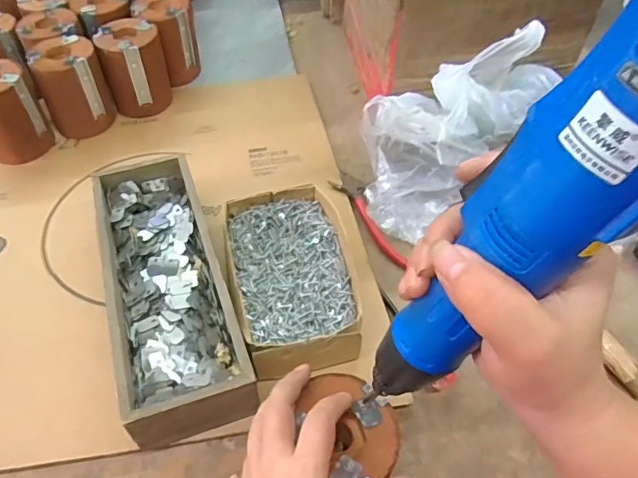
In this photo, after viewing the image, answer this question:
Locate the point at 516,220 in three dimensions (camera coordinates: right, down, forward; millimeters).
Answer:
(67, -6, 182)

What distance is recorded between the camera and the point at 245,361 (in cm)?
38.1

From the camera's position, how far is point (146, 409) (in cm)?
35.4

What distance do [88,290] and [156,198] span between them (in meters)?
0.121

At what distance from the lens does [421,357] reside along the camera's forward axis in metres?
0.247

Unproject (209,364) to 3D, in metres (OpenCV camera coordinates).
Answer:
(-0.093, 0.106, 0.418)

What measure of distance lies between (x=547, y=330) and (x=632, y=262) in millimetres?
418

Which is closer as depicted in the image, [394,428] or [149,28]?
[394,428]

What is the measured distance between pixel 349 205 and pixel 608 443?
15.37 inches

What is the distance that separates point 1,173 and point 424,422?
559 millimetres

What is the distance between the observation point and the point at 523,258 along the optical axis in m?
0.185

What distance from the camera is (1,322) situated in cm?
47.0

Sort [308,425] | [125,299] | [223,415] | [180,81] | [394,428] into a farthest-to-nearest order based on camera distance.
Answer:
[180,81] → [125,299] → [223,415] → [394,428] → [308,425]

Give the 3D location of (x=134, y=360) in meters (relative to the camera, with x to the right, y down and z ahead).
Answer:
(-0.154, 0.102, 0.411)

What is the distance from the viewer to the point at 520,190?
17.9 cm

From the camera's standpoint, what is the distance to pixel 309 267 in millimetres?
489

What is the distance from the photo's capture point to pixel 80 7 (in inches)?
25.96

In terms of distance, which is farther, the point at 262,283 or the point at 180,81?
the point at 180,81

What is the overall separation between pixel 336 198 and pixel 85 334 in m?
0.299

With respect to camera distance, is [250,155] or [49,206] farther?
[250,155]

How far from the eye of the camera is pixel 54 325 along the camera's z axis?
472 millimetres

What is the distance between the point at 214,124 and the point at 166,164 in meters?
0.150

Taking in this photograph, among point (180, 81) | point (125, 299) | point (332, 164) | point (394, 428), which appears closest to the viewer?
point (394, 428)
